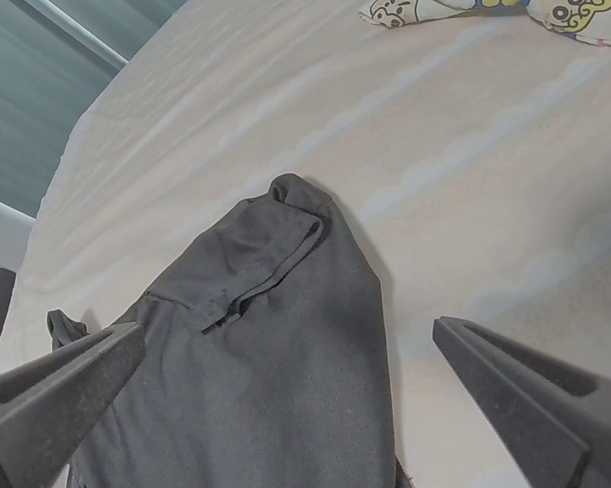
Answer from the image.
Query: How far is the spot at (131, 20) to the spot at (194, 335) in millimeters? Roughly is fine. Answer in a sentence.
Result: The distance is about 1465 mm.
Query: camera to the spot at (131, 20) distance pls
Use millimeters. Roughly is fine. Answer in a sentence.
Result: That's 1030 mm.
Query: Please report the distance between the lens and the spot at (201, 299). Use millimeters. Roughly is fine. Tell me briefly.
Result: Roughly 236 mm.
Query: I need the depth offset of the spot at (63, 3) relative to the spot at (226, 89), please. Use millimeters. Roughly is fine. Tell me briefly.
Result: About 510 mm.
